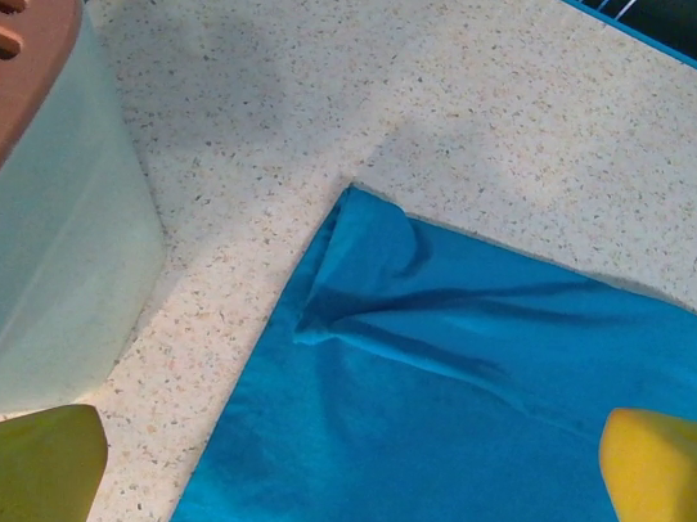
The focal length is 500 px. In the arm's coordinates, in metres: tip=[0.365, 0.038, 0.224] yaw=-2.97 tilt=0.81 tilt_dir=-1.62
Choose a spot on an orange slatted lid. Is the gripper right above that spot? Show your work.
Orange slatted lid: pixel (35, 62)
Going straight down, the gripper lands at: (272, 419)
Error right in the picture: about -0.072 m
Error up in the picture: about 0.080 m
Picture right, in the arm's axes = (cos(yaw), sin(yaw)) = (cos(-2.97), sin(-2.97)) = (-0.985, -0.171)
Picture up, in the arm's axes = (-sin(yaw), cos(yaw)) = (0.171, -0.985)
Move = error right * picture right + error up * picture up = -0.072 * (-0.985, -0.171) + 0.080 * (0.171, -0.985) = (0.085, -0.066) m
New position = tip + move = (0.365, 0.038) + (0.085, -0.066) = (0.450, -0.028) m
Length of the move = sqrt(0.085^2 + (-0.066)^2) = 0.108 m
Lined up (within 0.02 m)? 0.108 >= 0.02, so no
